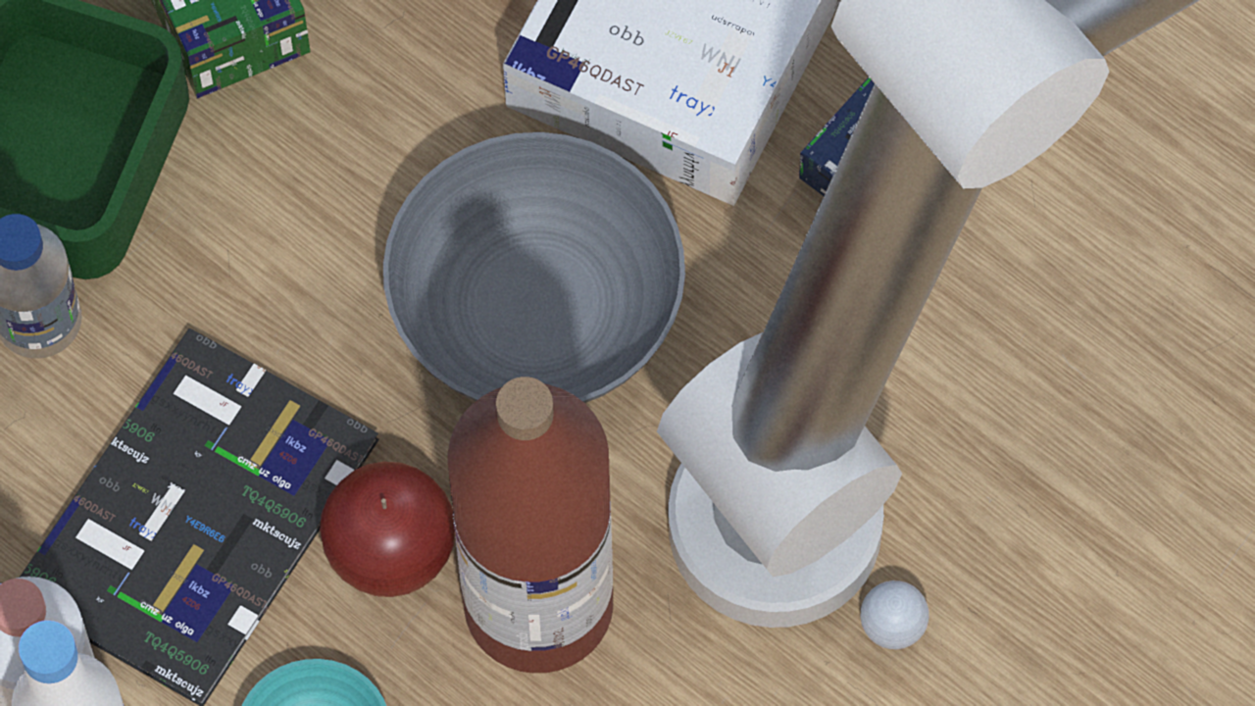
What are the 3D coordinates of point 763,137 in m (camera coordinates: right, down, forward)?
(0.082, -0.130, 3.083)

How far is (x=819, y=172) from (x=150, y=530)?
453 millimetres

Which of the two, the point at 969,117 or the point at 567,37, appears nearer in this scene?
the point at 969,117

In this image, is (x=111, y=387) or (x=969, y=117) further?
(x=111, y=387)

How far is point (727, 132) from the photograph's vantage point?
3.038 metres

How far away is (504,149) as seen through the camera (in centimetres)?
305.2

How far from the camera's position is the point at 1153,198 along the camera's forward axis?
3087mm

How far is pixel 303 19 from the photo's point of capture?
3084 mm

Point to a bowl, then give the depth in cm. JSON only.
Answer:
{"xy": [533, 267], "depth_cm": 306.8}

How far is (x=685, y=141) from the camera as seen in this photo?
119.53 inches

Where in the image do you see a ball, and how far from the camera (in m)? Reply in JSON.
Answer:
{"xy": [894, 615], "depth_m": 2.944}

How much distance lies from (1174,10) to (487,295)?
612 millimetres

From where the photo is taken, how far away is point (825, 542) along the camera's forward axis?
114.13 inches

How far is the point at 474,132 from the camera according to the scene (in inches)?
122.33

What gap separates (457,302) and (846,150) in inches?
18.62

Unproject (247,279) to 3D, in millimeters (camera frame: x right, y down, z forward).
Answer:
(-229, -44, 3071)

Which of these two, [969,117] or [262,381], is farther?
[262,381]

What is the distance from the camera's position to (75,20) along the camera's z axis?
3.091m

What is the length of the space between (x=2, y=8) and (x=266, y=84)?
0.167 m
